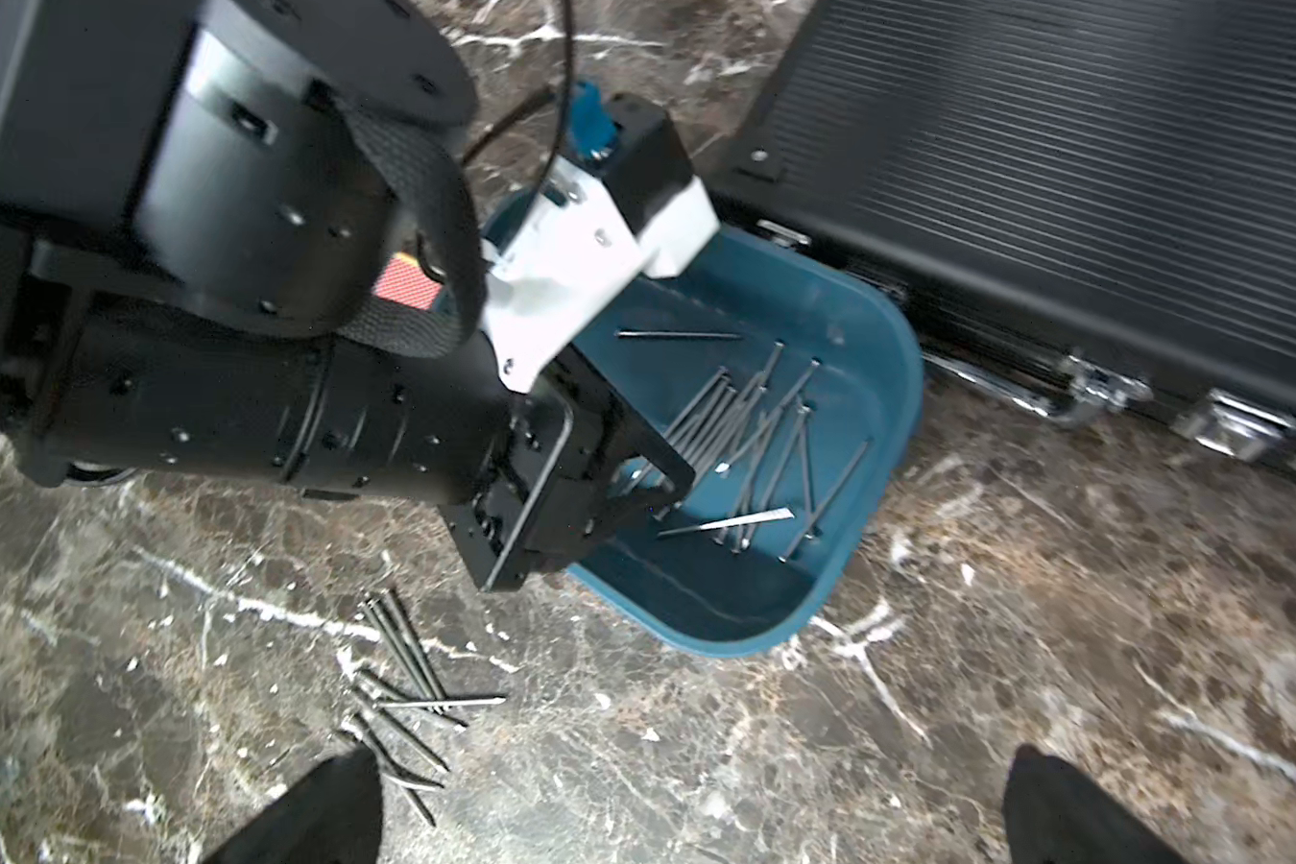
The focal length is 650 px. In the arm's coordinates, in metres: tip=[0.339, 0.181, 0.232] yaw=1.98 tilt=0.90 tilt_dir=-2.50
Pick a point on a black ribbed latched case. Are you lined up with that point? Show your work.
Black ribbed latched case: pixel (1164, 150)
Going straight down, the gripper lands at: (823, 735)
Offset right in the picture ≈ 0.162 m
Offset up in the picture ≈ 0.211 m
Picture right, in the arm's axes = (cos(yaw), sin(yaw)) = (cos(1.98), sin(1.98)) = (-0.398, 0.917)
Picture up, in the arm's axes = (-sin(yaw), cos(yaw)) = (-0.917, -0.398)
Move = offset right × picture right + offset up × picture up = 0.162 × (-0.398, 0.917) + 0.211 × (-0.917, -0.398) = (-0.258, 0.065) m
Goal = tip + move = (0.339, 0.181) + (-0.258, 0.065) = (0.081, 0.246) m
Distance to move = √((-0.258)² + 0.065²) = 0.266 m
Lined up (within 0.02 m)? 0.266 ≥ 0.02, so no
